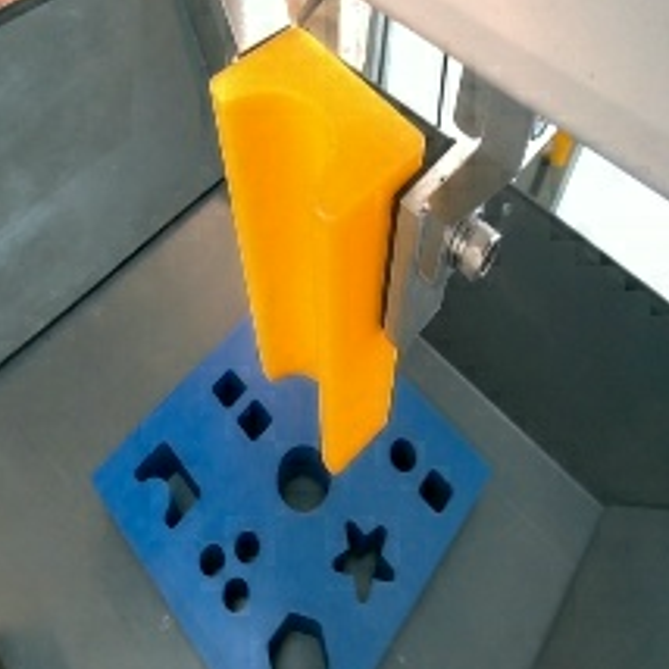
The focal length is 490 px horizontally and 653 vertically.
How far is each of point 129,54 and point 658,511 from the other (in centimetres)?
61.4

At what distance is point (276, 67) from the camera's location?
124mm

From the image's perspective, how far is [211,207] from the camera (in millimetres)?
574

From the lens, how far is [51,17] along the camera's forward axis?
0.49 meters

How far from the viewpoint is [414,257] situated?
0.362 feet

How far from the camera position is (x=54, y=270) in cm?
48.8

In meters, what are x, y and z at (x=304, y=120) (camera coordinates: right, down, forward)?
(-0.007, -0.040, 0.121)

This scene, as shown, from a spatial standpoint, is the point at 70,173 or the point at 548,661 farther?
the point at 70,173

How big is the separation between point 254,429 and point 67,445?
0.18 meters

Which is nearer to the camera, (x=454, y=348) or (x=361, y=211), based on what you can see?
(x=361, y=211)

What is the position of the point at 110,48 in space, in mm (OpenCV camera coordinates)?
(-244, -234, 521)

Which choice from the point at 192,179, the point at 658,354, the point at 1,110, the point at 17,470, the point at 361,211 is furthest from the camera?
the point at 192,179

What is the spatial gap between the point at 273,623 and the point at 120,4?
1.653ft

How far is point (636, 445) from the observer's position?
40.3cm

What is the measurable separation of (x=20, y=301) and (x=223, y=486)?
269 millimetres

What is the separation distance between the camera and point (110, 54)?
0.52 meters

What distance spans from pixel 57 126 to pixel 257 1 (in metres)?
0.46

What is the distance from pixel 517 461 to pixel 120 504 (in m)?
0.35

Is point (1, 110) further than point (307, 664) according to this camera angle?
Yes

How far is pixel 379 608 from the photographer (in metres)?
0.35

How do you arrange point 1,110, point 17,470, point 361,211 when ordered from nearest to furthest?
point 361,211 → point 17,470 → point 1,110

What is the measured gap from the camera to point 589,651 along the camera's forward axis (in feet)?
1.19

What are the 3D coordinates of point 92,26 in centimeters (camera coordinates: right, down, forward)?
(-26.0, -24.8, 51.1)
